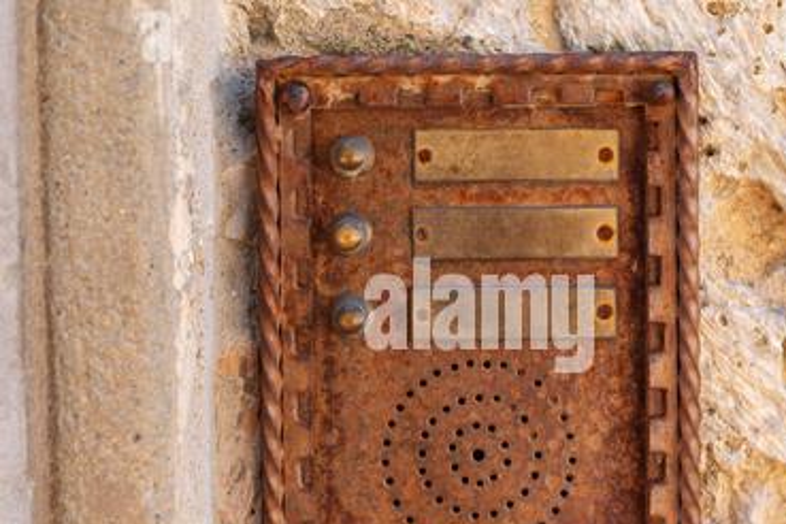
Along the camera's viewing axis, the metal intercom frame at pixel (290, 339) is 62.0 centimetres out.
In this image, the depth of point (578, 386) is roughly 62.6 centimetres.
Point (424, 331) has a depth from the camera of 62.4 centimetres.
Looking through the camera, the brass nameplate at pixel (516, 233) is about 62.2 centimetres away.
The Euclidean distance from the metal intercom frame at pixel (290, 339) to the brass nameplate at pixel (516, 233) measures 7.9 centimetres.
